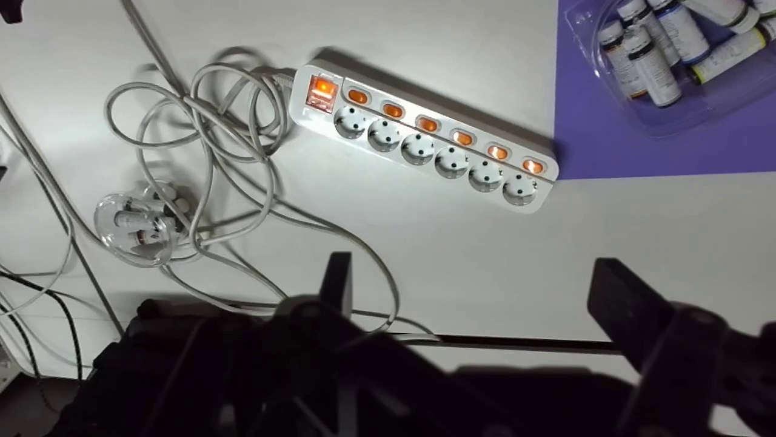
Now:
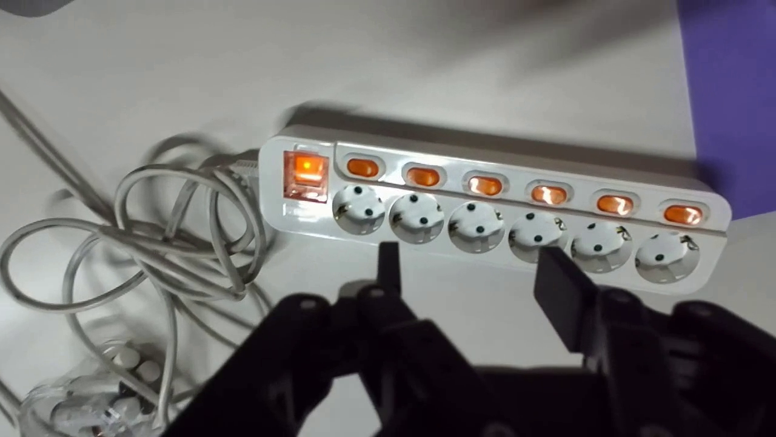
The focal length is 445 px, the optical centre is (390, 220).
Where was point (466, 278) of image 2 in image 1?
[407, 183]
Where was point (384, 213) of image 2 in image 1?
[365, 129]
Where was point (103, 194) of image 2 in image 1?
[178, 74]
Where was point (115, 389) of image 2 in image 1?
[161, 209]
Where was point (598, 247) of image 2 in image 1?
[486, 178]
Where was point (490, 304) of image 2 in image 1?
[419, 204]
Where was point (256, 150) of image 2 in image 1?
[292, 70]
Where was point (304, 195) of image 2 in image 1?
[318, 105]
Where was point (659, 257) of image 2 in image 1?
[520, 191]
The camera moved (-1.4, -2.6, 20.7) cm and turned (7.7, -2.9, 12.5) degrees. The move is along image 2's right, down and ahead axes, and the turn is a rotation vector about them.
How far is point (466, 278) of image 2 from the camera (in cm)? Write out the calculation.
Match in image 1: (407, 183)
Lens distortion: small
With the camera's turn undone = (407, 183) rotated by (-7.7, 2.9, -12.5) degrees = (427, 237)
Disparity in y = 237 − 278 = -41 px
Pixels from centre = 237 − 220 = 17 px
Depth = (focal length × move down − pixels from centre × move ahead) / disparity = (445 × (-2.6) − 17 × 20.7) / (-41) = (-1157 − 351.9) / (-41) = -1508.9 / (-41) = 36.8 cm
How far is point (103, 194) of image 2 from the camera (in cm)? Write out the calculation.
Match in image 1: (178, 74)
Lens distortion: small
With the camera's turn undone = (178, 74) rotated by (-7.7, 2.9, -12.5) degrees = (191, 184)
Disparity in x = 191 − 103 = 88 px
Pixels from centre = 191 − 390 = -199 px
Depth = (focal length × move right − pixels from centre × move ahead) / disparity = (445 × (-1.4) − (-199) × 20.7) / 88 = (-623 − (-4119.3)) / 88 = 3496.3 / 88 = 39.7 cm
